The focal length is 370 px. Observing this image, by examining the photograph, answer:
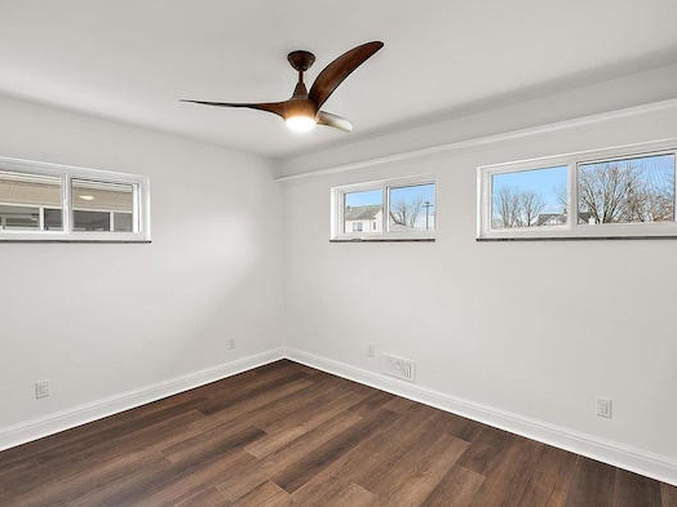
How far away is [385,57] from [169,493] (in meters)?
2.73

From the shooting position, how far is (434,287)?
10.5ft

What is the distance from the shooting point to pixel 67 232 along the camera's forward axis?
275 centimetres

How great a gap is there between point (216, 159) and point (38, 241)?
1.72m

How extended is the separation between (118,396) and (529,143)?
3.78 m

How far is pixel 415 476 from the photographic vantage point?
7.41 feet

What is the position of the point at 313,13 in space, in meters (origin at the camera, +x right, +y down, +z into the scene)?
(-0.12, -1.07, 1.64)

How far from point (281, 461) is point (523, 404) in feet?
5.86

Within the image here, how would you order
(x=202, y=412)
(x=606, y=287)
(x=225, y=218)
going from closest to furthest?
(x=606, y=287), (x=202, y=412), (x=225, y=218)

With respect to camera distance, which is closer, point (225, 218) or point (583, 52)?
point (583, 52)

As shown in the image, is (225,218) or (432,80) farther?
(225,218)

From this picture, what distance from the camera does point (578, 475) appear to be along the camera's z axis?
2.31 meters

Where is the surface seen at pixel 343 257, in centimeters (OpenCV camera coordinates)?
(4, 4, 387)

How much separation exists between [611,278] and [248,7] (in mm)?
2589

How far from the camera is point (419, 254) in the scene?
330 cm

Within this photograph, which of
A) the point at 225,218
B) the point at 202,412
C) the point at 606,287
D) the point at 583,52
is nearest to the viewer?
the point at 583,52

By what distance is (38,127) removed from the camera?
254 centimetres

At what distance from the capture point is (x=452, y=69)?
2.23m

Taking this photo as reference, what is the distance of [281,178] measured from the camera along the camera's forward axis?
4273mm

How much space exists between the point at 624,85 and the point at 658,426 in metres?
2.07

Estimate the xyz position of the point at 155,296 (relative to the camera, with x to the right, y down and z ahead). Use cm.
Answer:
(-166, 39, 324)

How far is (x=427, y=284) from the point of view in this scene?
3.25 metres
